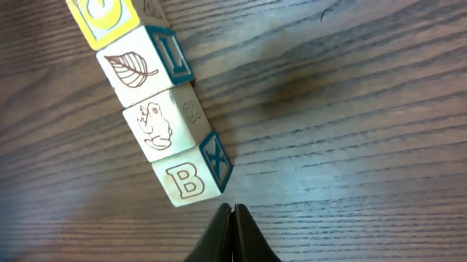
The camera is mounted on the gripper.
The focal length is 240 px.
Find the true width of the block near x=143, y=62.
(A) 2.0 inches (B) 1.1 inches (C) 0.4 inches (D) 0.6 inches
B
Estimate the camera's range to the block near x=143, y=62.
(A) 9.1 inches (B) 0.9 inches (C) 2.0 inches (D) 4.2 inches
D
